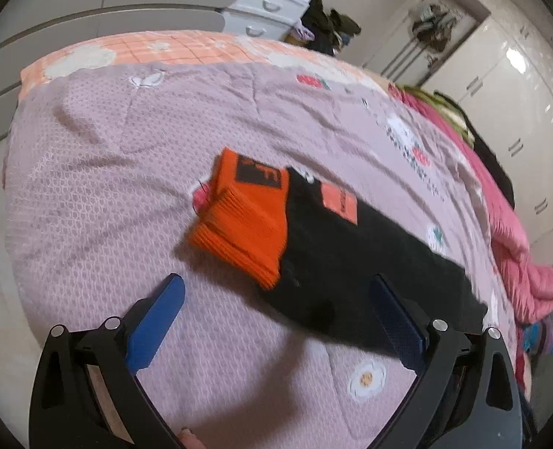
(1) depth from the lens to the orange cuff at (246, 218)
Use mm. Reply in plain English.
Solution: The estimated depth of the orange cuff at (246, 218) from the camera is 122 millimetres.
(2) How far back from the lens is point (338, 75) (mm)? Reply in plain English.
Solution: Point (338, 75) is at a depth of 434 millimetres.
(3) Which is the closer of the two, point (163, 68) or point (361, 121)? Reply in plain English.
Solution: Of point (361, 121) and point (163, 68), the one nearer the lens is point (163, 68).
